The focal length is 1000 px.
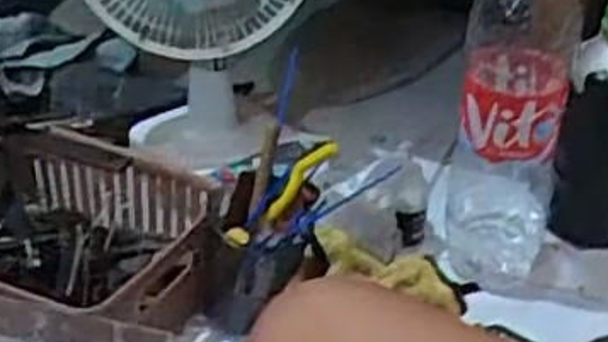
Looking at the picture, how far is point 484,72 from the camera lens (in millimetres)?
816

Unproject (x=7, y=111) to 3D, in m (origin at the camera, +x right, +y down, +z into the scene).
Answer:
(-0.266, -0.054, 0.903)

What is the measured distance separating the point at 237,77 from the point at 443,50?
12.86 inches

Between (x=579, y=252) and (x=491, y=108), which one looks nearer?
(x=491, y=108)

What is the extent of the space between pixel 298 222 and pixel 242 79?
29.7 centimetres

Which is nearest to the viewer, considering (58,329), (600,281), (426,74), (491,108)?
(58,329)

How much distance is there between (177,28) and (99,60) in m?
0.169

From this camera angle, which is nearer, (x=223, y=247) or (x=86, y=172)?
(x=223, y=247)

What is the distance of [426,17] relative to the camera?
1256mm

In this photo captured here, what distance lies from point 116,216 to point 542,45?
1.313 feet

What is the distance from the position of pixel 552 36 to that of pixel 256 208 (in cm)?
28.5

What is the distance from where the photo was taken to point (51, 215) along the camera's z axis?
88.7 cm

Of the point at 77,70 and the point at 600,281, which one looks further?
the point at 77,70

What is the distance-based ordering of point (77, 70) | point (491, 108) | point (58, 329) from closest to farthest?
point (58, 329) < point (491, 108) < point (77, 70)

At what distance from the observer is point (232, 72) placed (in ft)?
3.323

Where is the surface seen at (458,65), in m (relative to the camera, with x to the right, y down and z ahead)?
(0.191, -0.130, 1.236)

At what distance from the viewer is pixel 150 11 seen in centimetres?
87.0

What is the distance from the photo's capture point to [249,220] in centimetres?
79.0

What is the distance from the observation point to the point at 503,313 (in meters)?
0.862

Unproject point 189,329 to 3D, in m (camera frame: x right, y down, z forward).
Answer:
(-0.095, 0.131, 0.829)

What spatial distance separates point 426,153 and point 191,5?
11.99 inches

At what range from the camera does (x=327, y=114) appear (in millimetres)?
1130

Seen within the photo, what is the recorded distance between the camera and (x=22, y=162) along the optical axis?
2.954 ft
